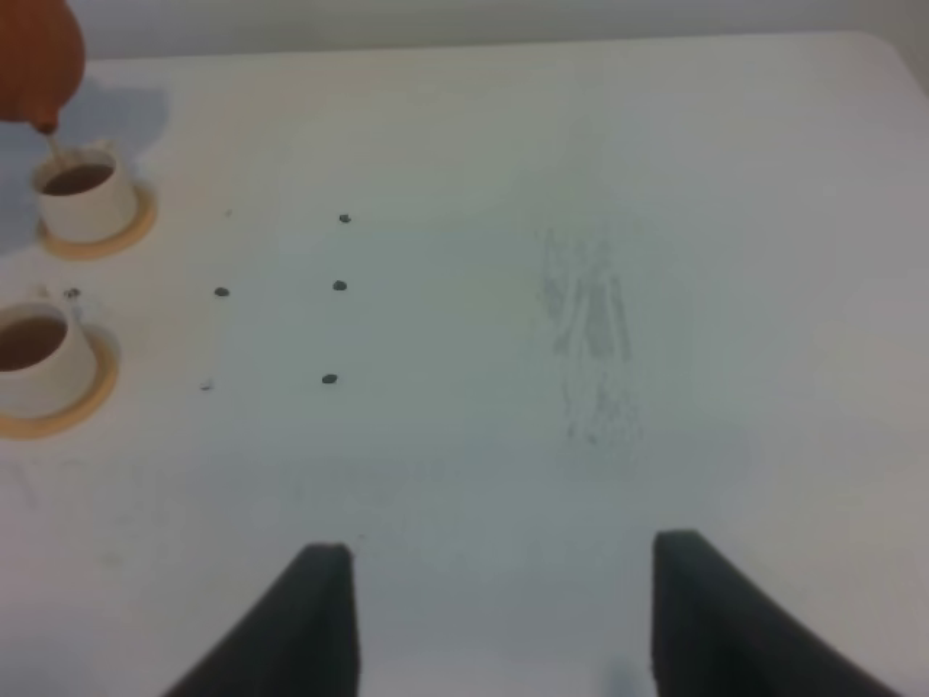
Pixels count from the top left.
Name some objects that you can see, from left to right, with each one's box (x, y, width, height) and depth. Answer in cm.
- round wooden coaster: [0, 331, 119, 109]; 43.0 cm
- white cup: [0, 299, 97, 119]; 41.7 cm
- brown teapot: [0, 0, 86, 134]; 46.4 cm
- white cup: [32, 141, 106, 103]; 50.9 cm
- round wooden coaster: [36, 184, 121, 76]; 54.0 cm

